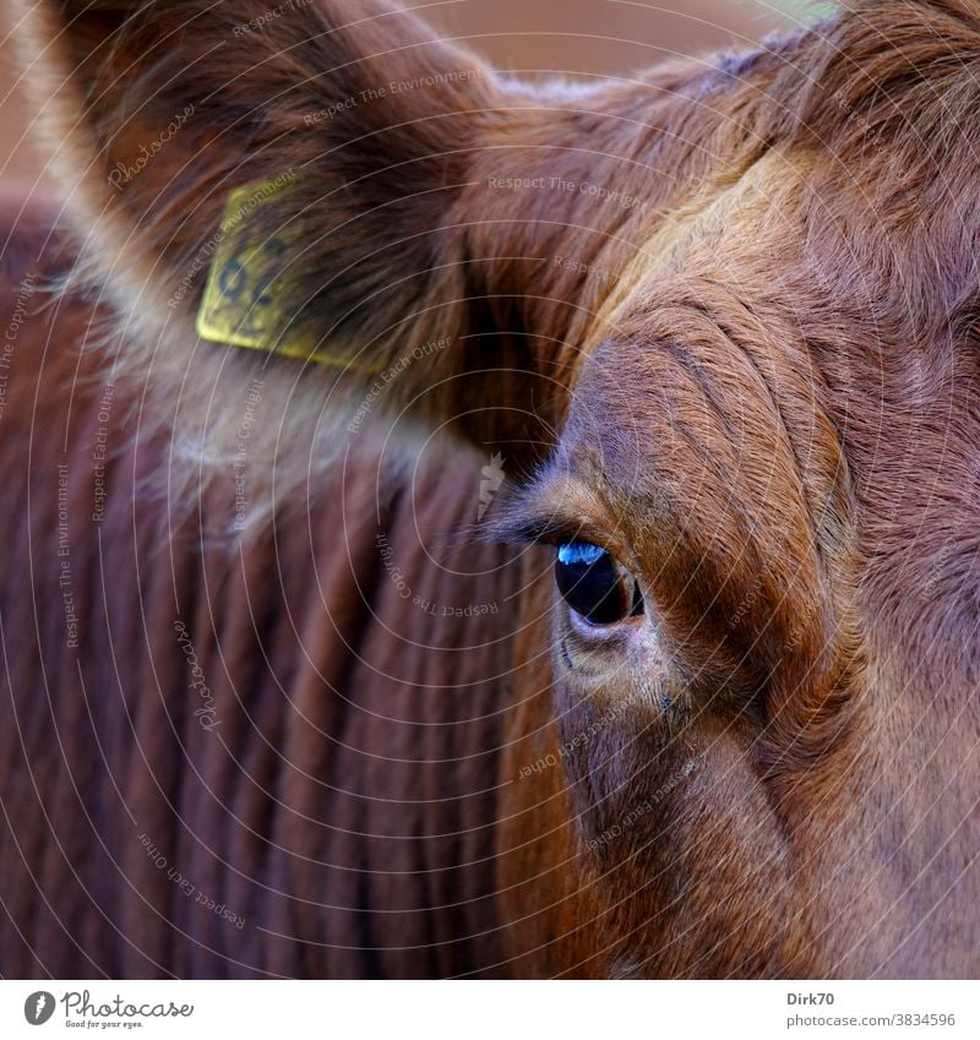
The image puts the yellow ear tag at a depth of 573mm.
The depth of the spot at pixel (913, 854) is 428mm.
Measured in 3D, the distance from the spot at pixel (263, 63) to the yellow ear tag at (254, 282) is 68mm.
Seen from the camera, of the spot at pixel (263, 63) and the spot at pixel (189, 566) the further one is the spot at pixel (189, 566).
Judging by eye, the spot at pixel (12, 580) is 682mm from the camera.
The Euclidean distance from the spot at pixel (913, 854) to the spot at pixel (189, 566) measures 328mm.
